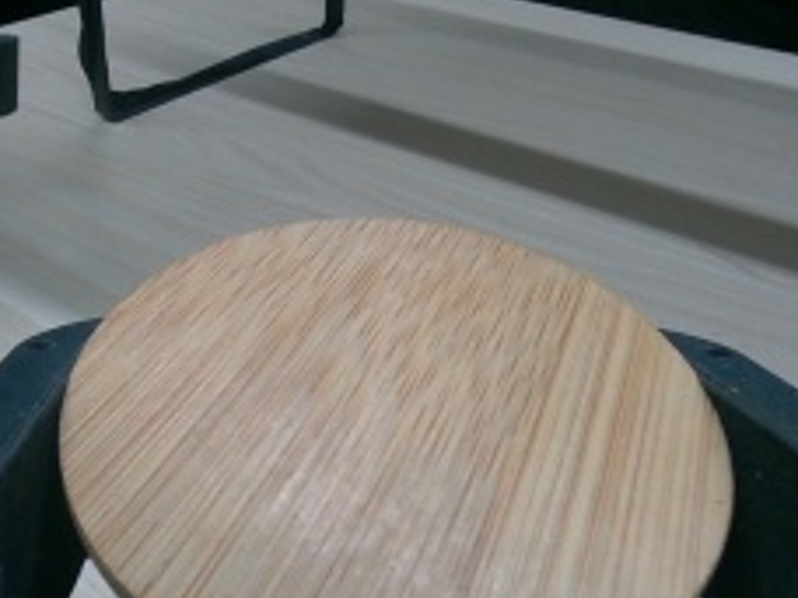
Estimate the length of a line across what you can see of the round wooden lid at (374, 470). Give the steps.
Real size: about 5.7 cm
Edge pixels: (64, 470), (729, 470)
Apparent size = 729 - 64 = 665 px
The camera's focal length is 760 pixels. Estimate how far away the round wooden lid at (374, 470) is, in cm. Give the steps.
Depth = focal length * real size / apparent size = 760 * 5.7 / 665 = 6.5 cm
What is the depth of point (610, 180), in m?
0.346
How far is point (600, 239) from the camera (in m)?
0.304
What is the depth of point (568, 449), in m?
0.065
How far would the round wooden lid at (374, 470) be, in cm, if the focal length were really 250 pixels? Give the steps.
Depth = focal length * real size / apparent size = 250 * 5.7 / 665 = 2.1 cm
